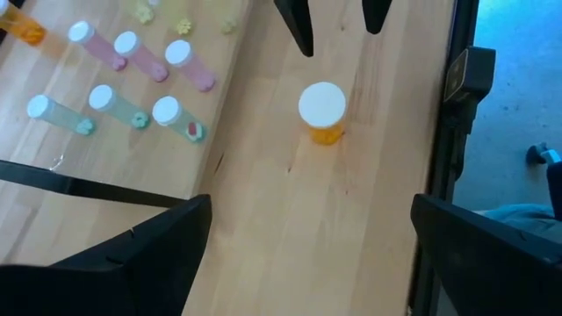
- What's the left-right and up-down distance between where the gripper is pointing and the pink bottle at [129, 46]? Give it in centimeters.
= 17.0 left; 6.6 up
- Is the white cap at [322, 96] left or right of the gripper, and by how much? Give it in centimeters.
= 2.7 right
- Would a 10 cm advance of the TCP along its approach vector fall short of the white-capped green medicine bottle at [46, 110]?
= yep
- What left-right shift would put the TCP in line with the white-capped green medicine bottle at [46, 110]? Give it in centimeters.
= 25.6 left
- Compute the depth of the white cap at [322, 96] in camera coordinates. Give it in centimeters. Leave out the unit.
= 27.4
